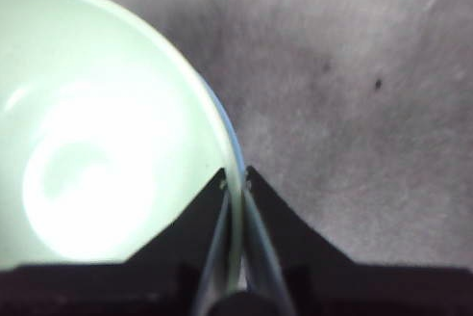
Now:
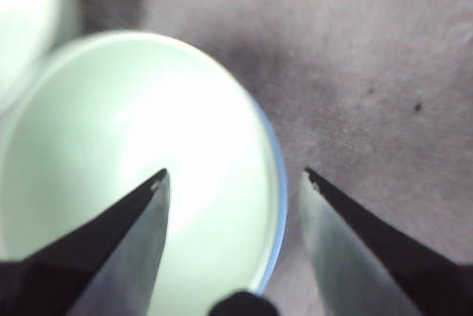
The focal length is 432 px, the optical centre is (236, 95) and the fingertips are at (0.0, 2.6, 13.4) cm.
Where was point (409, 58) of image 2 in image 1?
[366, 29]
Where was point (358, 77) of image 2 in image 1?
[311, 53]
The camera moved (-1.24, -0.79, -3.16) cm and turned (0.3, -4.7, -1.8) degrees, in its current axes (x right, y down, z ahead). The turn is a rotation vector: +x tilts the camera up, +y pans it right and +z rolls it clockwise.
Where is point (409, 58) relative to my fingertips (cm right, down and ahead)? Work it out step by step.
Match in image 1: (366, 29)
Lens distortion: small
Corrected for the turn = (366, 29) rotated by (-0.3, 4.7, 1.8) degrees = (408, 34)
Shift in y = 34 − 58 = -24 px
Pixels from centre = 34 − 95 = -61 px
Depth = (focal length × move down − pixels from centre × move ahead) ÷ shift = (432 × (-0.79) − (-61) × (-3.16)) ÷ (-24) = (-341.28 − 192.76) ÷ (-24) = -534.04 ÷ (-24) = 22.3 cm
Right of the camera = (x − centre x) × depth ÷ focal length = (409 − 236) × 22.3 ÷ 432 = 8.9 cm
Down from the camera = (y − centre y) × depth ÷ focal length = (58 − 95) × 22.3 ÷ 432 = -1.9 cm
Offset = (right, down, depth) − fingertips = (8.9, -1.9, 22.3) − (0.0, 2.6, 13.4) = (8.9, -4.5, 8.9) cm
Between the fingers? no
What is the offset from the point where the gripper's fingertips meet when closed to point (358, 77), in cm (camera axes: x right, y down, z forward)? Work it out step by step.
Match in image 1: (311, 53)
Lens distortion: small
Corrected for the turn = (311, 53) rotated by (-0.3, 4.7, 1.8) degrees = (349, 58)
Shift in y = 58 − 77 = -19 px
Pixels from centre = 58 − 95 = -37 px
Depth = (focal length × move down − pixels from centre × move ahead) ÷ shift = (432 × (-0.79) − (-37) × (-3.16)) ÷ (-19) = (-341.28 − 116.92) ÷ (-19) = -458.2 ÷ (-19) = 24.1 cm
Right of the camera = (x − centre x) × depth ÷ focal length = (358 − 236) × 24.1 ÷ 432 = 6.8 cm
Down from the camera = (y − centre y) × depth ÷ focal length = (77 − 95) × 24.1 ÷ 432 = -1.0 cm
Offset = (right, down, depth) − fingertips = (6.8, -1.0, 24.1) − (0.0, 2.6, 13.4) = (6.8, -3.6, 10.7) cm
Between the fingers? no
